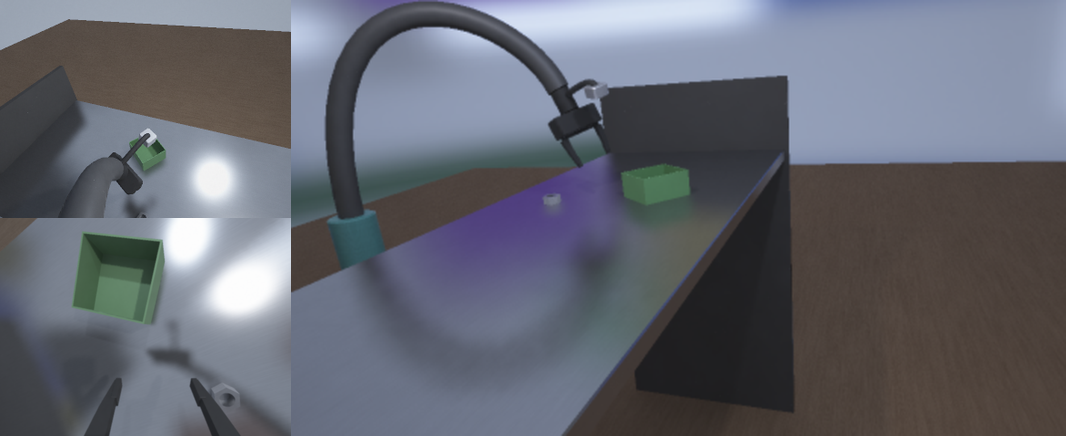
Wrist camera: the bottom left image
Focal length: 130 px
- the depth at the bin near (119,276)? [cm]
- Looks like 22.6 centimetres.
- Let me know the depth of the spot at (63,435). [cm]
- It's 25.8 centimetres away.
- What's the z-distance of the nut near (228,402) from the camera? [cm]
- Approximately 19.0 centimetres.
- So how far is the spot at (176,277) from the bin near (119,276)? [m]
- Straight line: 0.093 metres.
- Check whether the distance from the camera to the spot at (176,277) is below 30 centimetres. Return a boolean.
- True
